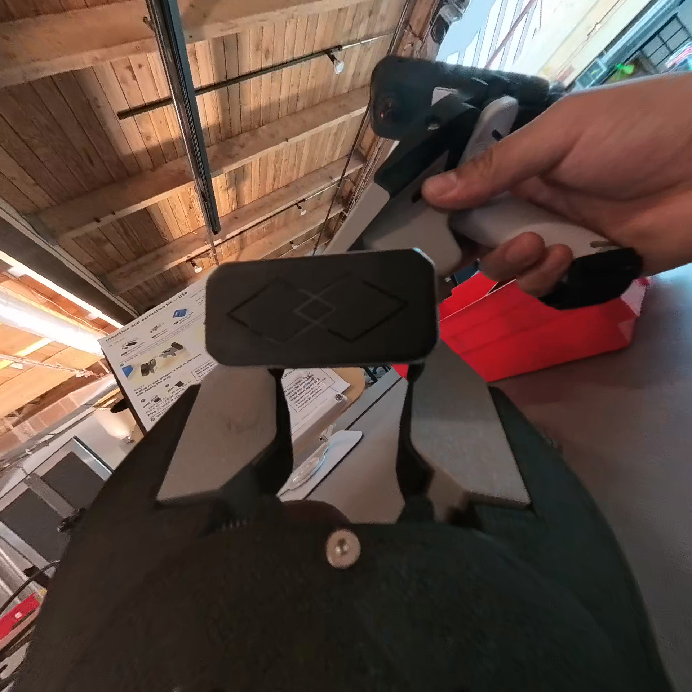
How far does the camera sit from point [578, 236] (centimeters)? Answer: 14.3 cm.
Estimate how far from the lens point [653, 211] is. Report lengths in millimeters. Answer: 122 mm.
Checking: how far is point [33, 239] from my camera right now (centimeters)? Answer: 223.8 cm.
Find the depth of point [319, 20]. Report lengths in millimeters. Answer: 2801 mm.
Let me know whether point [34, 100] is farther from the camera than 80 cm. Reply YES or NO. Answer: YES.
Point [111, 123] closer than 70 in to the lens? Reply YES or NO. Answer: NO.
